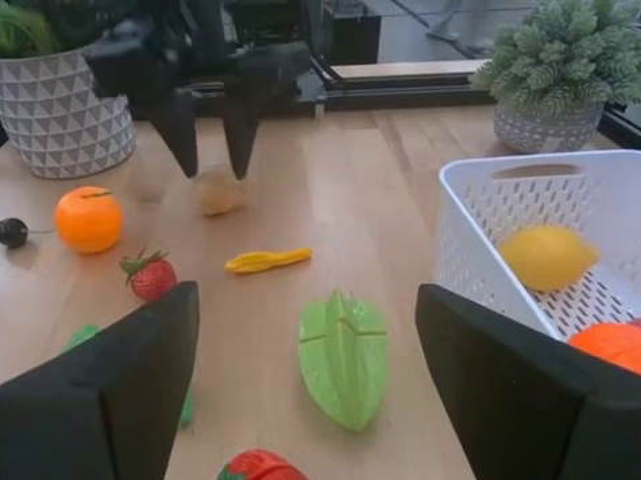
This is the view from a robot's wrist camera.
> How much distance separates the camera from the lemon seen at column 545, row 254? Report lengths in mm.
~280 millimeters
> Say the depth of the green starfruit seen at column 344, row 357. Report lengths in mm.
~230 millimeters
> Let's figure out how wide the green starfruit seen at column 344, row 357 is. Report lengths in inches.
~1.8 inches
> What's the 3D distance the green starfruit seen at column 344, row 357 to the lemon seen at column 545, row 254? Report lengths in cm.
~15.6 centimeters
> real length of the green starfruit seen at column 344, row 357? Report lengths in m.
~0.074 meters
